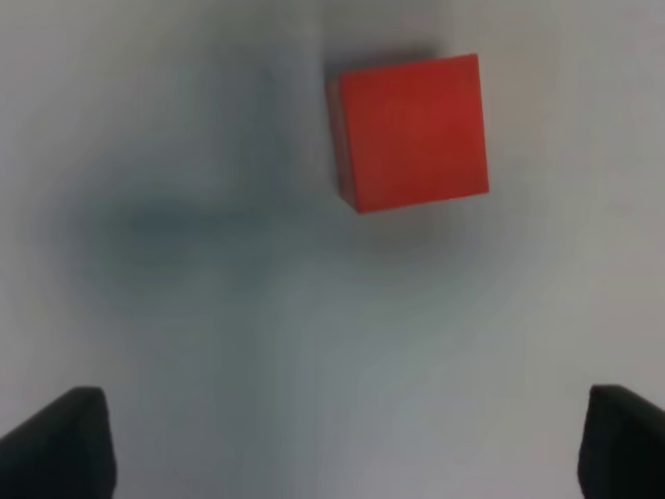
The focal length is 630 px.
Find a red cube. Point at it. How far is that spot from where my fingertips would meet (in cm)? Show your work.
Where the fingertips would meet: at (355, 407), depth ≈ 12.4 cm
Red cube: at (415, 129), depth ≈ 17.8 cm
Forward = object depth - fingertip depth = 17.8 - 12.4 = 5.4 cm
Right of the fingertips ≈ 1.8 cm
Down from the fingertips ≈ -6.5 cm
Straight-line distance = √(forward² + right² + down²) = √(5.4² + 1.8² + (-6.5)²) = 8.6 cm
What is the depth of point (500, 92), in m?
0.220
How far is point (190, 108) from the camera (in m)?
0.209
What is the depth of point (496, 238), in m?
0.227
